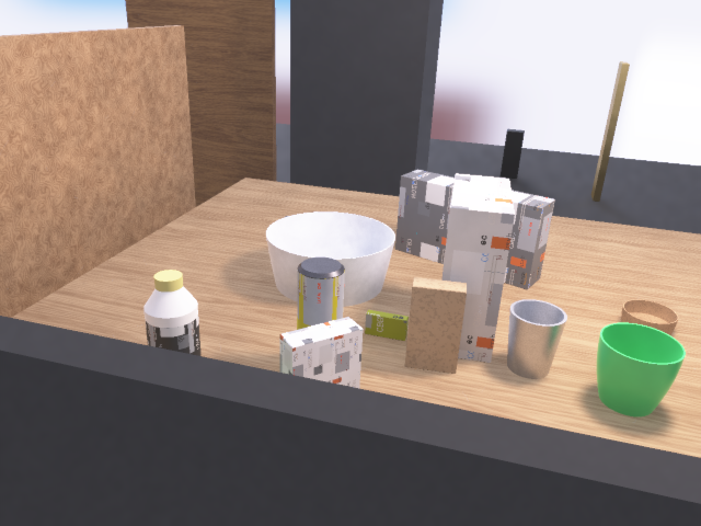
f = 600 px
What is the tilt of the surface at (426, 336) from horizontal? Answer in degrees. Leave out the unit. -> 90
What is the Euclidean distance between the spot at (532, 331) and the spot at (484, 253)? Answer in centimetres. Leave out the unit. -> 10.5
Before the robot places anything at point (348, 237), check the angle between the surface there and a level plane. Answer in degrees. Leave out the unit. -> 80
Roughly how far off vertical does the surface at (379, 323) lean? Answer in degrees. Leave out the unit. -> 0
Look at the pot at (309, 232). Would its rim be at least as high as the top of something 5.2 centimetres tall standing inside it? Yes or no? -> yes
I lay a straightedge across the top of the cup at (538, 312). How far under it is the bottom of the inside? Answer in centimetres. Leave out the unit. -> 7.4
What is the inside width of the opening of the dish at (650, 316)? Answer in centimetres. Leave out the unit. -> 6.9
